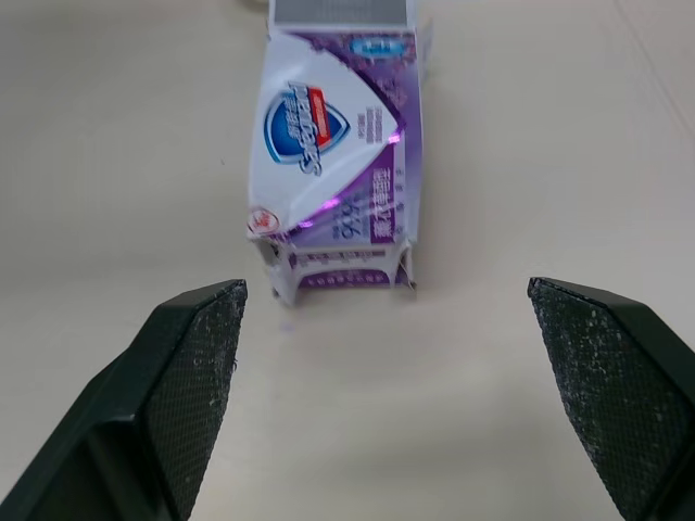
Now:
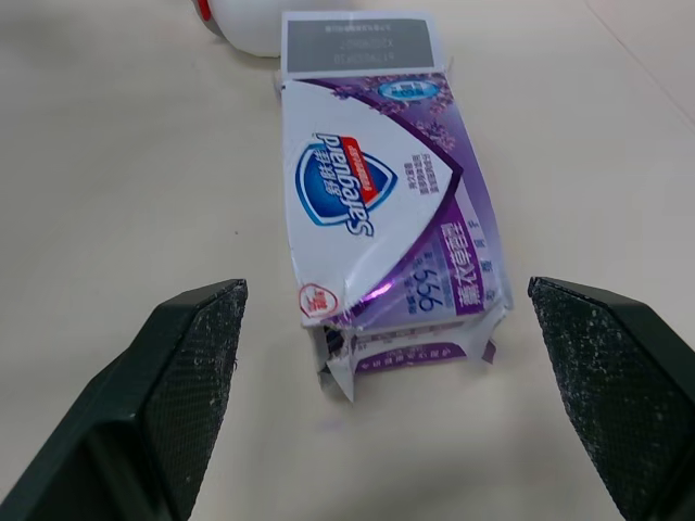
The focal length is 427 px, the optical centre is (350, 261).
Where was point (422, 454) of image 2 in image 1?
[350, 355]
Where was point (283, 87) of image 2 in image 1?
[269, 38]
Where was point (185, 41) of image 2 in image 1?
out of view
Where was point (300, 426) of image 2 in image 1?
[256, 323]
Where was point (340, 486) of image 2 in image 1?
[280, 370]
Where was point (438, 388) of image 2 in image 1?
[372, 307]
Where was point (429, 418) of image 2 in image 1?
[360, 329]
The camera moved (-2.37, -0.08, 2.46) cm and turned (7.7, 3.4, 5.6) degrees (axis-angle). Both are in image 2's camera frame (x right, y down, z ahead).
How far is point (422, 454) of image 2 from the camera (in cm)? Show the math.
Same point in image 1: (350, 355)
Lens distortion: small
With the camera's turn undone = (350, 355) rotated by (-7.7, -3.4, -5.6) degrees = (337, 418)
Disparity in x = 337 - 422 = -85 px
Pixels from centre = 337 - 350 = -13 px
Depth = (focal length × move right - pixels from centre × move ahead) / disparity = (427 × (-2.37) - (-13) × 2.46) / (-85) = (-1011.99 - (-31.98)) / (-85) = -980.01 / (-85) = 11.5 cm
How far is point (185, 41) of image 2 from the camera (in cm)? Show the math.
Same point in image 1: out of view, so can't triangulate
Estimated depth ≈ 20.8 cm
